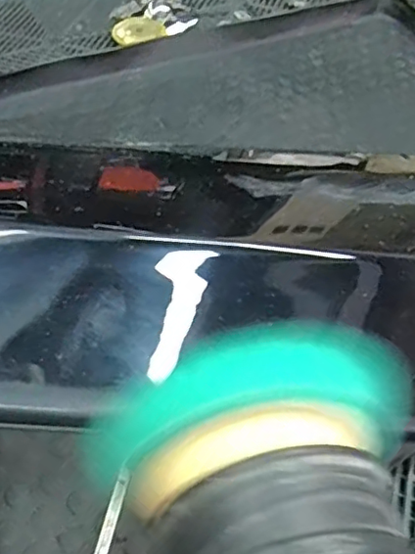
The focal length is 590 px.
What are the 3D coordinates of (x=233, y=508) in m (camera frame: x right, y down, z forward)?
(0.007, 0.060, 0.155)

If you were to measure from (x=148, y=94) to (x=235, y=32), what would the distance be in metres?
0.232

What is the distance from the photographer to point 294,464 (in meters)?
0.161

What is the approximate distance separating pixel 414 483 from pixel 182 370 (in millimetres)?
524

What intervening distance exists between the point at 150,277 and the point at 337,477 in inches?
3.76

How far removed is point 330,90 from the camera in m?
1.005

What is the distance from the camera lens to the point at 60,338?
8.11 inches

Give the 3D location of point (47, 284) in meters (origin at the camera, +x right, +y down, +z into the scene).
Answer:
(-0.058, 0.003, 0.212)

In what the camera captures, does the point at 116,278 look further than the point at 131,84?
No

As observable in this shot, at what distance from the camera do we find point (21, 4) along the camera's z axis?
1.162 meters

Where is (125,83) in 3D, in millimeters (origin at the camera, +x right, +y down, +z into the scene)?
(-139, -329, 999)

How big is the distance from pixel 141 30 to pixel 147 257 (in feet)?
3.155

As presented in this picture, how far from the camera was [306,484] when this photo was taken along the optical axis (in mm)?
158

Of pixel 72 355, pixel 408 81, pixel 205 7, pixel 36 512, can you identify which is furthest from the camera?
pixel 205 7

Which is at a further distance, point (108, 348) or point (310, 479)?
point (108, 348)

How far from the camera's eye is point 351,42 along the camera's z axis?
1.110 metres

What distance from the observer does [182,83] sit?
1.011m

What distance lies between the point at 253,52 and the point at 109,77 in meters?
0.270

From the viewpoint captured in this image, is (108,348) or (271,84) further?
(271,84)

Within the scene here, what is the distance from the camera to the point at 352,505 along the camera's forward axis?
16.0 cm

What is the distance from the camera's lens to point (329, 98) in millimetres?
993

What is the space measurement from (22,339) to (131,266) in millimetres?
47

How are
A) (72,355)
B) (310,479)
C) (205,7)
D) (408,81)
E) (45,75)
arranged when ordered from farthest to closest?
(205,7), (408,81), (45,75), (72,355), (310,479)
